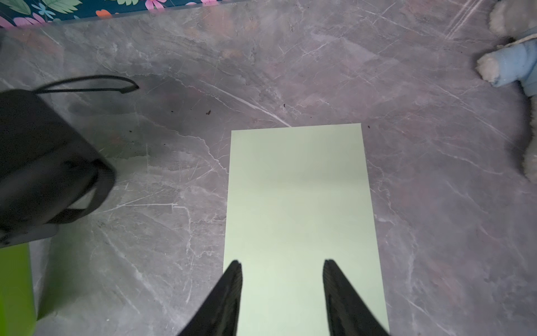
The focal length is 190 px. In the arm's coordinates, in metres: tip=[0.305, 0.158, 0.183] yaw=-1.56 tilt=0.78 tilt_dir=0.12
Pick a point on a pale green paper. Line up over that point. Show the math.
Pale green paper: at (301, 209)
Spot straight below the gripper: (291, 244)
Offset right in the image ≈ 0.014 m
Offset up in the image ≈ 0.044 m
Image right, in the arm's axes = (cos(yaw), sin(yaw)) = (cos(-1.56), sin(-1.56)) = (0.011, -1.000)
Image up, in the arm's axes = (-sin(yaw), cos(yaw)) = (1.000, 0.011)
Move = offset right · image right + offset up · image up = 0.014 · (0.011, -1.000) + 0.044 · (1.000, 0.011) = (0.044, -0.014) m
Target = tip + move = (0.305, 0.158) + (0.044, -0.014) = (0.349, 0.144) m
Distance to move = √(0.044² + (-0.014)²) = 0.046 m
Lined up already (within 0.02 m)? 0.046 ≥ 0.02, so no
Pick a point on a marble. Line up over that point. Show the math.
Marble: at (271, 63)
Spot straight below the gripper: (291, 244)
Offset right in the image ≈ -0.032 m
Offset up in the image ≈ 0.285 m
Image right, in the arm's axes = (cos(yaw), sin(yaw)) = (cos(-1.56), sin(-1.56)) = (0.011, -1.000)
Image up, in the arm's axes = (-sin(yaw), cos(yaw)) = (1.000, 0.011)
Move = offset right · image right + offset up · image up = -0.032 · (0.011, -1.000) + 0.285 · (1.000, 0.011) = (0.285, 0.035) m
Target = tip + move = (0.305, 0.158) + (0.285, 0.035) = (0.590, 0.193) m
Distance to move = √(0.285² + 0.035²) = 0.287 m
Lined up already (within 0.02 m)? 0.287 ≥ 0.02, so no
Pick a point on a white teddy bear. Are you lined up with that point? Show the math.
White teddy bear: at (495, 70)
Spot straight below the gripper: (291, 244)
Offset right in the image ≈ 0.304 m
Offset up in the image ≈ 0.228 m
Image right, in the arm's axes = (cos(yaw), sin(yaw)) = (cos(-1.56), sin(-1.56)) = (0.011, -1.000)
Image up, in the arm's axes = (-sin(yaw), cos(yaw)) = (1.000, 0.011)
Move = offset right · image right + offset up · image up = 0.304 · (0.011, -1.000) + 0.228 · (1.000, 0.011) = (0.231, -0.301) m
Target = tip + move = (0.305, 0.158) + (0.231, -0.301) = (0.536, -0.143) m
Distance to move = √(0.231² + (-0.301)²) = 0.379 m
Lined up (within 0.02 m)? 0.379 ≥ 0.02, so no
